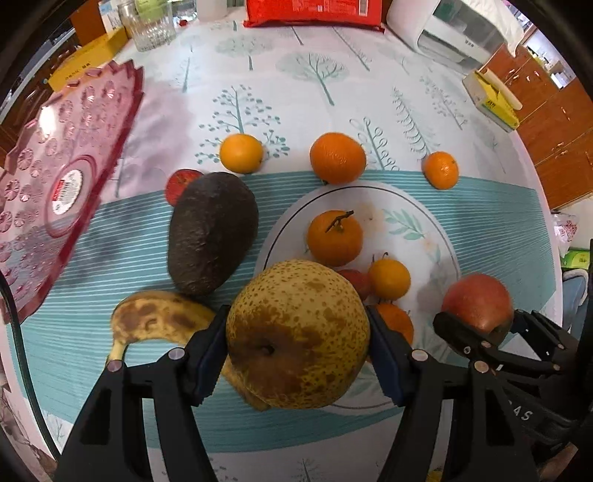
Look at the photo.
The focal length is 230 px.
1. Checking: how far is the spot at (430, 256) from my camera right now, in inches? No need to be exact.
8 inches
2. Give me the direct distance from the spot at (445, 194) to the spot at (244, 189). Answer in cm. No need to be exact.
22 centimetres
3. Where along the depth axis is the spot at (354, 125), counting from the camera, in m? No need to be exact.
0.21 metres
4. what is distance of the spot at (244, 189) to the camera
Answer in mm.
133 millimetres
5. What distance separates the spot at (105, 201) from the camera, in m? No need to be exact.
0.16 metres
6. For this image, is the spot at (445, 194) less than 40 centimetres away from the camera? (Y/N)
Y
